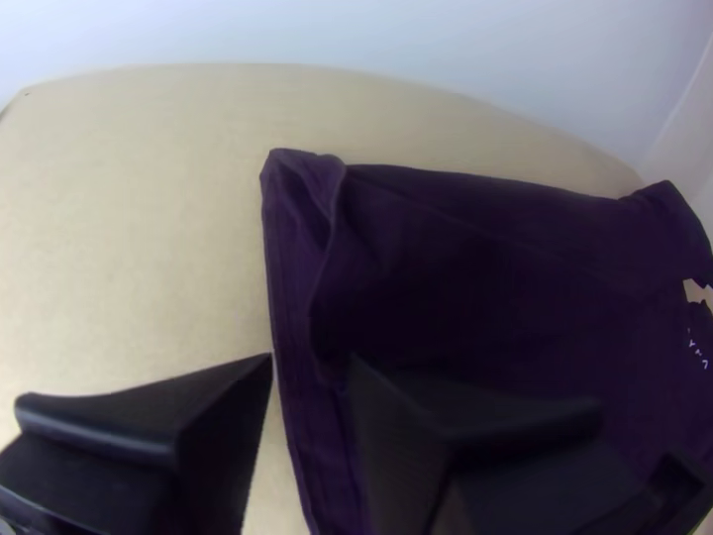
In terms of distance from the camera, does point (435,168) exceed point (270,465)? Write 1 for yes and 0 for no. 1
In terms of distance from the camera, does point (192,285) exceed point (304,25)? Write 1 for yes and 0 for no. 0
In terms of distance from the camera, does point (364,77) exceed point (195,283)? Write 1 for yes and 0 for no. 1
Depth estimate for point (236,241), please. 178 mm
